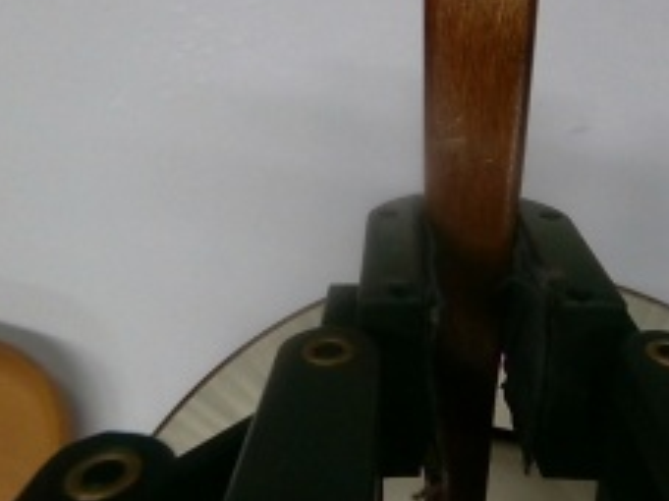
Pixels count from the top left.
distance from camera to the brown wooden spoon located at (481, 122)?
7.7 cm
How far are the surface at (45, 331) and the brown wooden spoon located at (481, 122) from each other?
16.7 cm
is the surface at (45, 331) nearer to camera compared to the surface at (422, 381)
no
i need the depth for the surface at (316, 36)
22.8 cm
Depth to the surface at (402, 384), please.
7.6 cm
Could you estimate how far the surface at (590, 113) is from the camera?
19.8 cm
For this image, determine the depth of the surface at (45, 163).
22.6 cm
